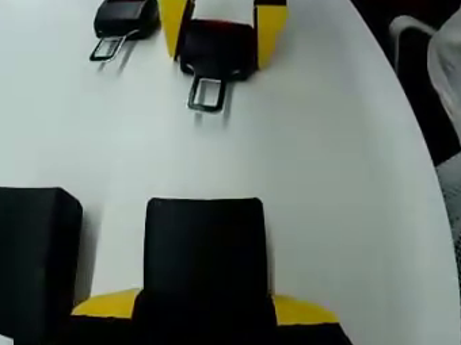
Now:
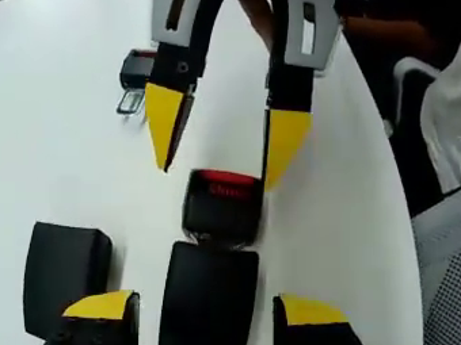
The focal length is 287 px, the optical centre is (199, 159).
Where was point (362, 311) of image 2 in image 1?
[395, 274]
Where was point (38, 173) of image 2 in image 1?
[4, 135]
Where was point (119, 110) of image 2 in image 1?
[94, 57]
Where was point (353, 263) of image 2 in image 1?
[378, 216]
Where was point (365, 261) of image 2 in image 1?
[392, 214]
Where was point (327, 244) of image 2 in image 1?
[347, 193]
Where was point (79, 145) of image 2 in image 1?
[49, 99]
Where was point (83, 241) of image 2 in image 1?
[43, 202]
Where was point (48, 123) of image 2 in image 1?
[17, 82]
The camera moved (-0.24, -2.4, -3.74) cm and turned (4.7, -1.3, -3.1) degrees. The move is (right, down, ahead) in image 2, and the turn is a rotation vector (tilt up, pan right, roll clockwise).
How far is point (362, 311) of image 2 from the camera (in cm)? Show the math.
Match in image 1: (395, 274)
Lens distortion: too large to triangulate
Estimated depth ≈ 15.6 cm
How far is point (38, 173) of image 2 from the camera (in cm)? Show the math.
Match in image 1: (4, 135)
Lens distortion: too large to triangulate
Estimated depth ≈ 22.4 cm
